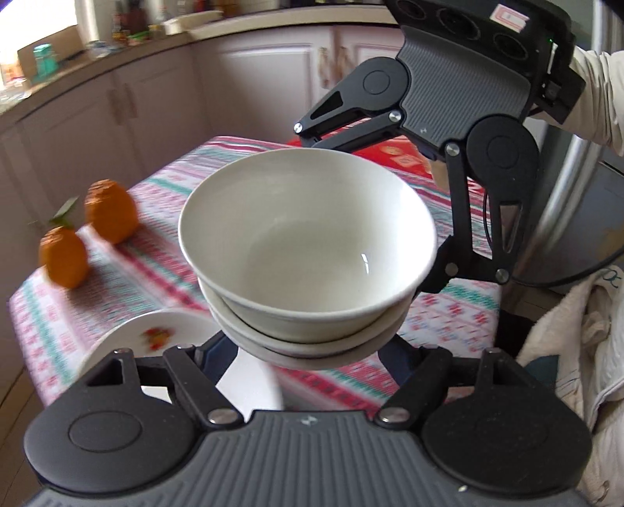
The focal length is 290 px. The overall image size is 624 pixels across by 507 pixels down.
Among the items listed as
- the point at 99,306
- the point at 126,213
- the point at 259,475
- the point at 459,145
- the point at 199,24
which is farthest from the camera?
the point at 199,24

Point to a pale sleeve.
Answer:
[597,101]

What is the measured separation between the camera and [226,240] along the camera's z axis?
0.14m

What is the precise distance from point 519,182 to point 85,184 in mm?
1108

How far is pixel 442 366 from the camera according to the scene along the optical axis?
8.6 cm

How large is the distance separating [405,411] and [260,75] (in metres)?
1.10

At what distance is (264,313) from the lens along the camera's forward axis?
0.288 feet

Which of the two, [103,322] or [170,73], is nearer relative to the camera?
[103,322]

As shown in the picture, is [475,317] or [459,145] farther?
[475,317]

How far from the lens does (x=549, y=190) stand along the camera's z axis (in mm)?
613

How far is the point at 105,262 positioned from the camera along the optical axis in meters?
0.33

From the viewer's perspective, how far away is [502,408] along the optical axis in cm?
5.4

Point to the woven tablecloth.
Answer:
[164, 250]

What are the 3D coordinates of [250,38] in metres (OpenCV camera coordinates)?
(-0.204, -0.776, 0.772)

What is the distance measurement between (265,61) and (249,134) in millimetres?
338

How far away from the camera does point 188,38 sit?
805mm

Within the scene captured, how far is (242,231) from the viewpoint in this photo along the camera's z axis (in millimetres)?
150

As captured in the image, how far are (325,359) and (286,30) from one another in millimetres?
982

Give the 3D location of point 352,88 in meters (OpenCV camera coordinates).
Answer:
(0.027, -0.110, 0.159)
